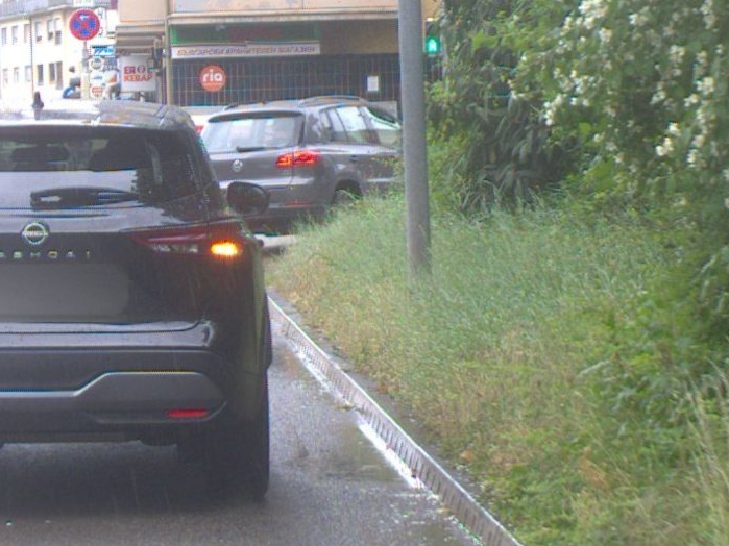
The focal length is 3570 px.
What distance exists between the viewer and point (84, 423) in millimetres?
13033

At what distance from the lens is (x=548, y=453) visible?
13.1 meters

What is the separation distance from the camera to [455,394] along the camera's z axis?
16302mm

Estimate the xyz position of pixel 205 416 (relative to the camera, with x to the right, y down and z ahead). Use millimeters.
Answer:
(-580, 520, 13095)

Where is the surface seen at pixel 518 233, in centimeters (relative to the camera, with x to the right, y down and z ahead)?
(94, -24, 2202)

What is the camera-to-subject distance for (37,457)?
43.2 feet

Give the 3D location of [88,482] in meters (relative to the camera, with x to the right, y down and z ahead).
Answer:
(-1.01, 0.76, 13.04)

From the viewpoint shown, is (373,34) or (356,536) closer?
(356,536)

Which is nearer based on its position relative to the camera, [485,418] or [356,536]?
[356,536]

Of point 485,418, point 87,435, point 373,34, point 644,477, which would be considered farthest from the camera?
point 373,34

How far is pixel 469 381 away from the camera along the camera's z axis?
15.6m

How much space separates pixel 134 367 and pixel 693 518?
4049mm

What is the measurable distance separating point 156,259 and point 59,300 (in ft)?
1.27

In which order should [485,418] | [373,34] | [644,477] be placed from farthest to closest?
[373,34] → [485,418] → [644,477]

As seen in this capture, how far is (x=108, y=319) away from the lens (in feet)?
42.9

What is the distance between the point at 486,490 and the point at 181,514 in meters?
1.38

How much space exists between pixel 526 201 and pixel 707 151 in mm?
13787

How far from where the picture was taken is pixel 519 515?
12.6 meters

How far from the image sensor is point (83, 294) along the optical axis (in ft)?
42.8

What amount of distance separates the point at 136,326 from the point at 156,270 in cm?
22

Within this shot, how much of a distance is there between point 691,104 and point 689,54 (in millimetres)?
241

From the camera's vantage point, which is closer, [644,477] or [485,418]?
[644,477]

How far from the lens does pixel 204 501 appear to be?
13.3 metres
